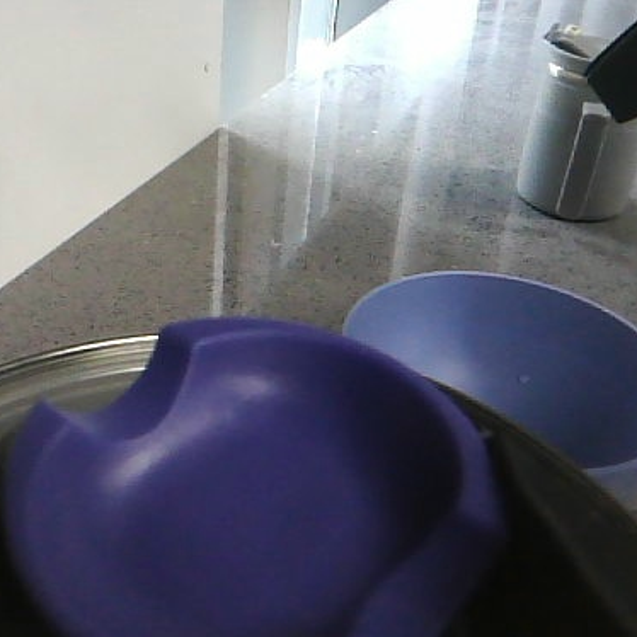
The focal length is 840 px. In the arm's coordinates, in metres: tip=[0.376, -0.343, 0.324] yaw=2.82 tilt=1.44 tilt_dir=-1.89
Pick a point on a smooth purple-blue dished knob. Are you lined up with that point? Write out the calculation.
Smooth purple-blue dished knob: pixel (246, 522)
Spot straight below the gripper: (258, 487)
Gap right in the image ≈ -0.002 m
Gap up in the image ≈ -0.012 m
Image right, in the arm's axes = (cos(yaw), sin(yaw)) = (cos(2.82), sin(2.82)) = (-0.949, 0.316)
Image up, in the arm's axes = (-sin(yaw), cos(yaw)) = (-0.316, -0.949)
Move = gap right · image right + gap up · image up = -0.002 · (-0.949, 0.316) + (-0.012) · (-0.316, -0.949) = (0.006, 0.011) m
New position = tip + move = (0.376, -0.343) + (0.006, 0.011) = (0.382, -0.332) m
Length of the move = √(0.006² + 0.011²) = 0.013 m
Lined up (within 0.02 m)? 0.013 < 0.02, so yes
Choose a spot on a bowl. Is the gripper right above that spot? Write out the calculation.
Bowl: pixel (516, 368)
Spot straight below the gripper: (258, 487)
Gap right in the image ≈ 0.143 m
Gap up in the image ≈ 0.275 m
Image right, in the arm's axes = (cos(yaw), sin(yaw)) = (cos(2.82), sin(2.82)) = (-0.949, 0.316)
Image up, in the arm's axes = (-sin(yaw), cos(yaw)) = (-0.316, -0.949)
Move = gap right · image right + gap up · image up = 0.143 · (-0.949, 0.316) + 0.275 · (-0.316, -0.949) = (-0.223, -0.216) m
New position = tip + move = (0.376, -0.343) + (-0.223, -0.216) = (0.153, -0.559) m
Length of the move = √((-0.223)² + (-0.216)²) = 0.310 m
Lined up (within 0.02 m)? 0.310 ≥ 0.02, so no
